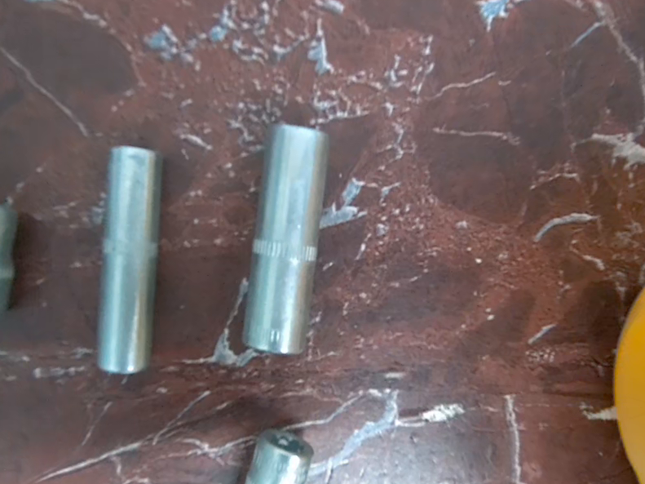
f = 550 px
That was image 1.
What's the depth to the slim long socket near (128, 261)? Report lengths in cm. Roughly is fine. 12 cm
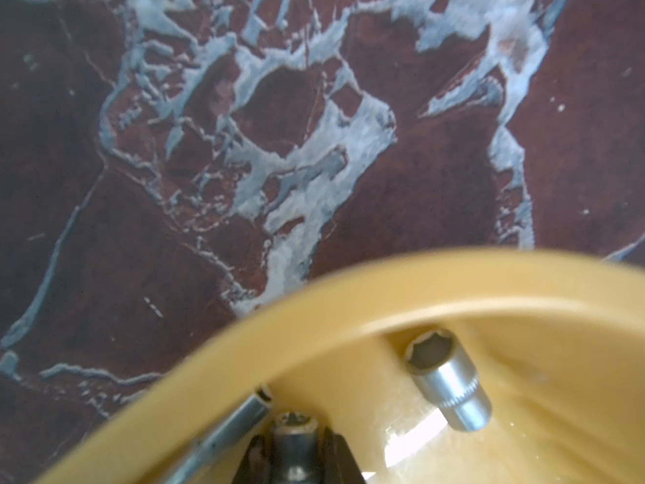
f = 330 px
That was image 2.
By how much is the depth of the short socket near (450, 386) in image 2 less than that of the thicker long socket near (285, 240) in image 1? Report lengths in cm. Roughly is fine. 4 cm
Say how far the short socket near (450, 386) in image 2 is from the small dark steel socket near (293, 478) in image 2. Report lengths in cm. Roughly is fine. 5 cm
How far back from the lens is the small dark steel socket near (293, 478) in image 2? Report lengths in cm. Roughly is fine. 8 cm
